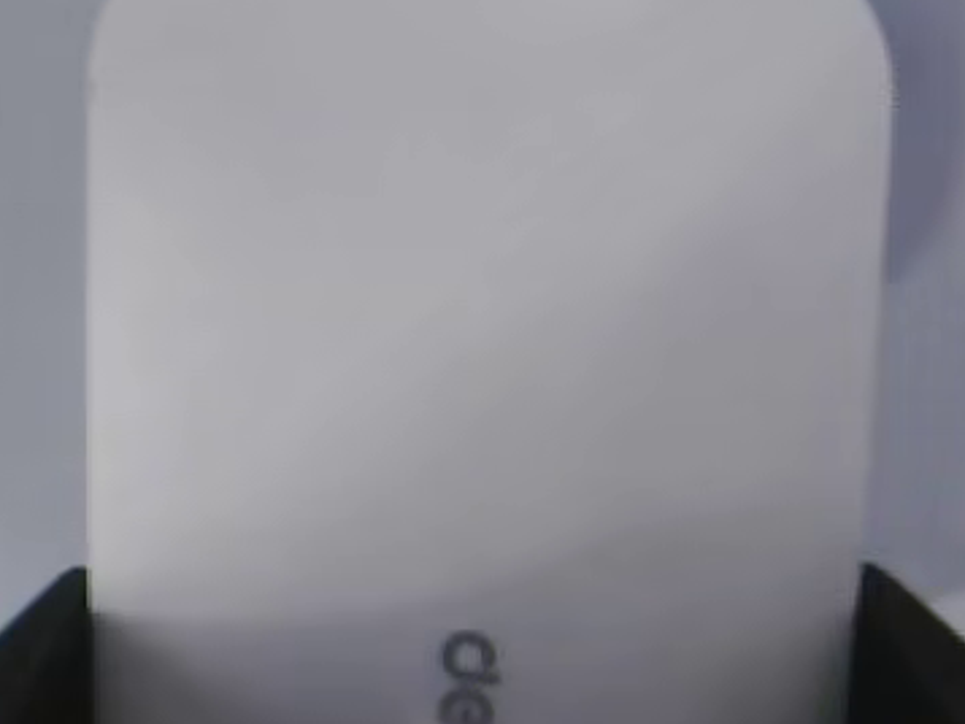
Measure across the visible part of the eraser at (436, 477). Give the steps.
Real size ~ 6.0 cm
Edges: (90, 472), (863, 484)
Size in pixels = sqrt((863 - 90)**2 + (484 - 472)**2) = 773 px
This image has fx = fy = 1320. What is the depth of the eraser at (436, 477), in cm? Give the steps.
Distance from the camera = focal length * real size / size in pixels = 1320 * 6.0 / 773 = 10.2 cm
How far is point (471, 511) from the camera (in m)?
0.103
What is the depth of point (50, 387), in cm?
13.6
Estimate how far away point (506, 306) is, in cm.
10.0
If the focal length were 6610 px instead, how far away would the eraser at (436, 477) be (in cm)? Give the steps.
Distance from the camera = focal length * real size / size in pixels = 6610 * 6.0 / 773 = 51.3 cm
